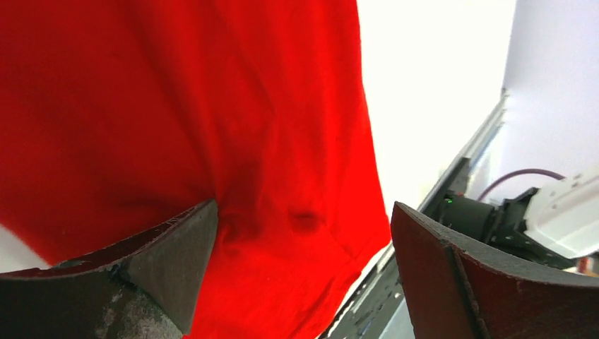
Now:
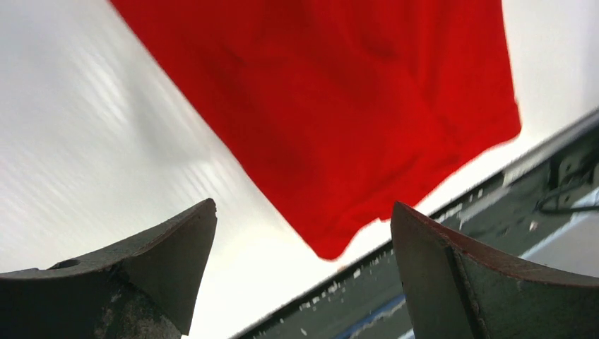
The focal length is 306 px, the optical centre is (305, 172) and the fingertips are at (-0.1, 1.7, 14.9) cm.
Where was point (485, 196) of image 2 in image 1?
[367, 286]
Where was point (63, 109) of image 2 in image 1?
out of view
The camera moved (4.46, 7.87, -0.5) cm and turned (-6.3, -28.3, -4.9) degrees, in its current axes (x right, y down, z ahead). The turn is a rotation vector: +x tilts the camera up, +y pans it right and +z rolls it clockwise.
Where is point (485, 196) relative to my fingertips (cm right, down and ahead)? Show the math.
In image 1: (367, 286)
Lens distortion: small
Without the rotation = (367, 286) rotated by (6.3, 28.3, 4.9) degrees = (540, 285)
Shift in y = 285 - 196 = 89 px
Pixels from centre = 285 - 172 = 113 px
Depth = (focal length * move down - pixels from centre * move ahead) / shift = (306 * 7.87 - 113 * (-0.5)) / 89 = (2408.22 - (-56.5)) / 89 = 2464.72 / 89 = 27.7 cm
Right of the camera ≈ 16.5 cm
Down from the camera ≈ 2.2 cm
From the fingertips = (right, down, depth) - fingertips = (16.5, 2.2, 27.7) - (-0.1, 1.7, 14.9) = (16.6, 0.5, 12.8) cm
Between the fingers? no
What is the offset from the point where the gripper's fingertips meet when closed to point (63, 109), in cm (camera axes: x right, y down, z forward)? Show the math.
In image 1: out of view, so can't triangulate
Estimated depth ≈ 14.2 cm
Right of the camera ≈ -11.4 cm
Down from the camera ≈ -3.0 cm
From the fingertips = (right, down, depth) - fingertips = (-11.4, -3.0, 14.2) - (-0.1, 1.7, 14.9) = (-11.3, -4.7, -0.7) cm
Between the fingers? no
